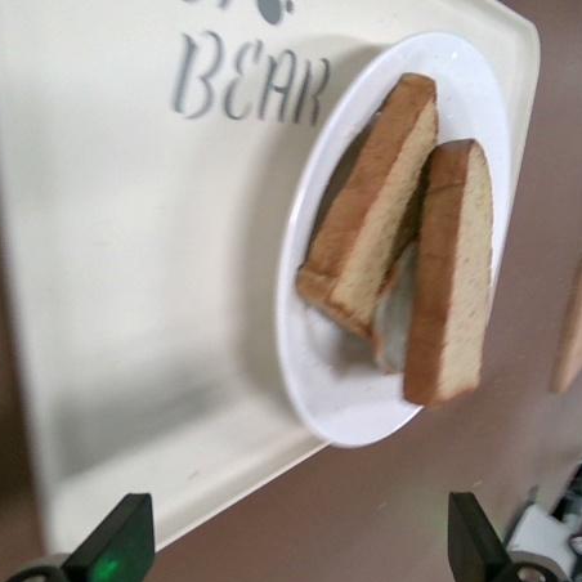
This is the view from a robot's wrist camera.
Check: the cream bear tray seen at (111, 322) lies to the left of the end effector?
yes

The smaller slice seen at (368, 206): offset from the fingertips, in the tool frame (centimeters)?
Go 2.6 centimeters to the right, 10.5 centimeters up and 6.6 centimeters forward.

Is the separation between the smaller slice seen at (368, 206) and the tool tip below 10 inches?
yes

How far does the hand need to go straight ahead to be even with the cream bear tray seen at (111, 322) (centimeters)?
2.5 centimeters along the approach axis.

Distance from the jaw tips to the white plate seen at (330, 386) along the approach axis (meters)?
0.119 meters in the pointing direction.

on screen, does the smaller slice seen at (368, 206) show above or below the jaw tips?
In the photo, the smaller slice seen at (368, 206) is above the jaw tips.

